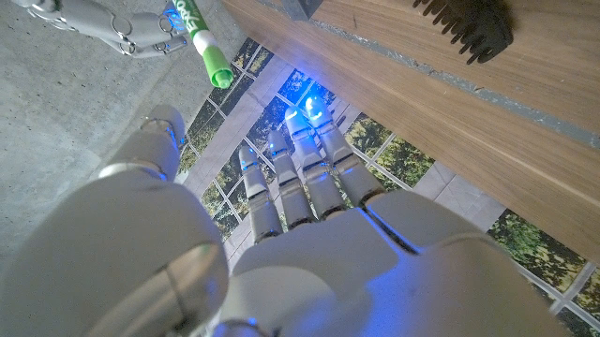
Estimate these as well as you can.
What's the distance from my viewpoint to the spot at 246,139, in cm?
About 79.7cm.
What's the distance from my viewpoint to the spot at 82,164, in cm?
About 88.2cm.
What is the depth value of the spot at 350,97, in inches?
About 23.3in.
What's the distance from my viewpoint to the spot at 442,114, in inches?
About 13.5in.
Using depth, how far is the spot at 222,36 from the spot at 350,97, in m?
About 0.696m.
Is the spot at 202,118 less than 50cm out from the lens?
No.
